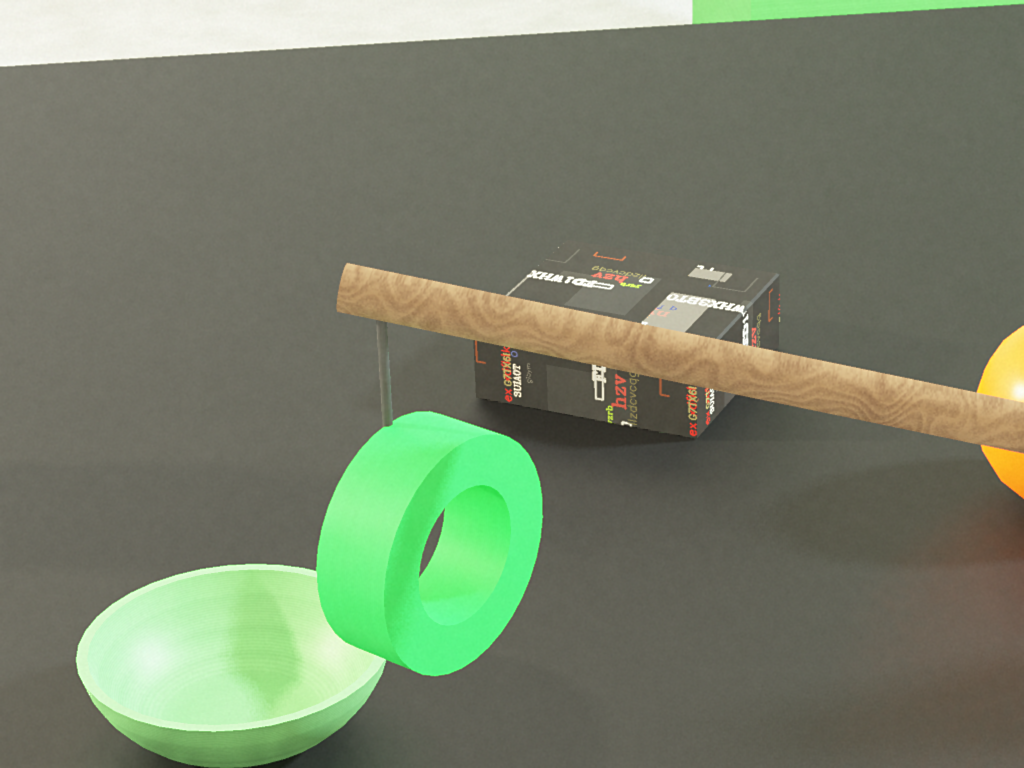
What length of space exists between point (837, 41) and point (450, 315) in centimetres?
72.6

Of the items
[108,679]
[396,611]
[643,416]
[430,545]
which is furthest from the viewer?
[643,416]

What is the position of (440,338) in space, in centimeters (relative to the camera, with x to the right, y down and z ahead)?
(-2.6, -1.6, 102.2)

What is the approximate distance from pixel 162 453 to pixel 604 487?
151mm

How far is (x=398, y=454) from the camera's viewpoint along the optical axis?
1.984 ft

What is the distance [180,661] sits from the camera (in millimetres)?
816

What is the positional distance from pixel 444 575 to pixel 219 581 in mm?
200

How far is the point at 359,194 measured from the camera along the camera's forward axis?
1.15m

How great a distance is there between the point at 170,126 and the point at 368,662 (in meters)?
0.48

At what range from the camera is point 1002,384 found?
0.87 metres

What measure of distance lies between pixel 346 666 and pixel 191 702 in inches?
1.78

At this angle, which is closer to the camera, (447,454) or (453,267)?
(447,454)

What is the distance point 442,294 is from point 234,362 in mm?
424

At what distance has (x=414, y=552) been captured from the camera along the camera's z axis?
23.67 inches

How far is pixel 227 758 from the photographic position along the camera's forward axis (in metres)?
0.76

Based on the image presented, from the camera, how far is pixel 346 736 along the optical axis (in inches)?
31.21

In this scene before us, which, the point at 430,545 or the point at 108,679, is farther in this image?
the point at 430,545

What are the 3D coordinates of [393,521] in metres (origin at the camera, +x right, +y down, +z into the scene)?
(-0.025, 0.029, 0.595)

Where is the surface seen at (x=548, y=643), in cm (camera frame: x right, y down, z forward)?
(1.1, 7.7, 83.3)

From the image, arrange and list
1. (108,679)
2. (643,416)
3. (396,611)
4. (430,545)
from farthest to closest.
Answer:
(643,416) → (430,545) → (108,679) → (396,611)

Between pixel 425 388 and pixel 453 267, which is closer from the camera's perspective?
pixel 425 388

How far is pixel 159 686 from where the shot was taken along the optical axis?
2.650 ft

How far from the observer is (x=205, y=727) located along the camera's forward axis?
29.52 inches
